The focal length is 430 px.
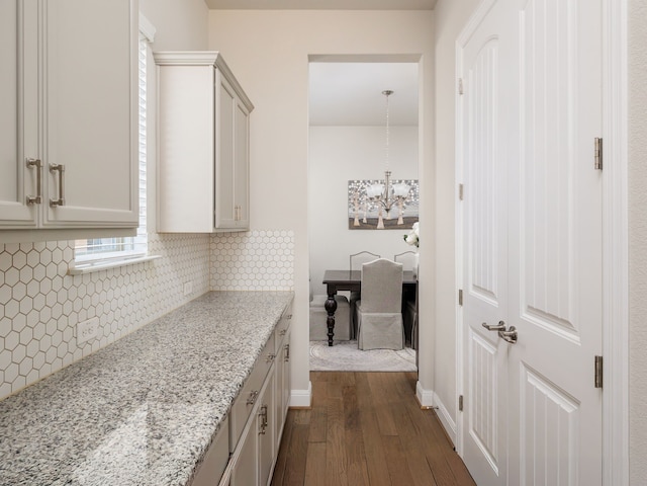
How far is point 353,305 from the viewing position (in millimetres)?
5223

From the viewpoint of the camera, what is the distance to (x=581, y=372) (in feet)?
4.10

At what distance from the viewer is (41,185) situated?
0.87 metres

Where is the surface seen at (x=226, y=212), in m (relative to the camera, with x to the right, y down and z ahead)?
(-0.56, -0.18, 2.46)

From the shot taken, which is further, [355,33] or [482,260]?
[355,33]

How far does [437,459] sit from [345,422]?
2.30 ft

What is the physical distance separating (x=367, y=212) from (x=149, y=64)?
4465mm

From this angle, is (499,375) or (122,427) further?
(499,375)

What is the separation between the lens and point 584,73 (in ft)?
4.04

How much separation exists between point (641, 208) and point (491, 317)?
1.06 metres

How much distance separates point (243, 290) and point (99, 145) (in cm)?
214

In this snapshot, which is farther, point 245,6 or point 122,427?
point 245,6

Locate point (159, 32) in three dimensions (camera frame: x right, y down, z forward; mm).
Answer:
(-853, -1090, 2221)

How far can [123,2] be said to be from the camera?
1201 millimetres

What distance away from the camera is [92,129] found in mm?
1061

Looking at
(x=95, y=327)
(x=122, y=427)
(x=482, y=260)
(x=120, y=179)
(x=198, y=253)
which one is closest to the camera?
(x=122, y=427)

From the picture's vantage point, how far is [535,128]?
156cm

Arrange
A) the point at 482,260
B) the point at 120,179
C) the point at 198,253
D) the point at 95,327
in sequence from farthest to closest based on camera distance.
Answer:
the point at 198,253, the point at 482,260, the point at 95,327, the point at 120,179

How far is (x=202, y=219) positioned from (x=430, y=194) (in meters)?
1.70

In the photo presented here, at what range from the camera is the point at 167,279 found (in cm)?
234

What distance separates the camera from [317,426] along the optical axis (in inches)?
114

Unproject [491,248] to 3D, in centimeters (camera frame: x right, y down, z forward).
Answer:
(79, 3, 200)

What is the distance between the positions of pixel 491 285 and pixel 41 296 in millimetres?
1797
